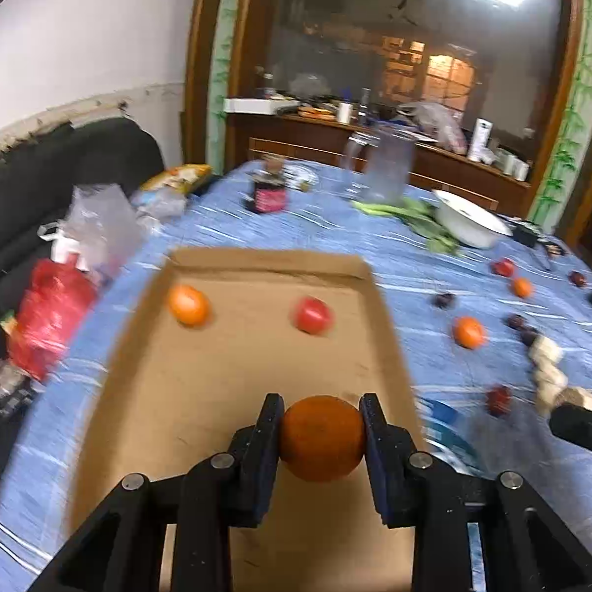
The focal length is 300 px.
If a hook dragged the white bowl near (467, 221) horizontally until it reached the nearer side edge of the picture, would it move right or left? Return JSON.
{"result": "right"}

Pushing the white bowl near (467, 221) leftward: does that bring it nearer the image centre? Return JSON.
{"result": "yes"}

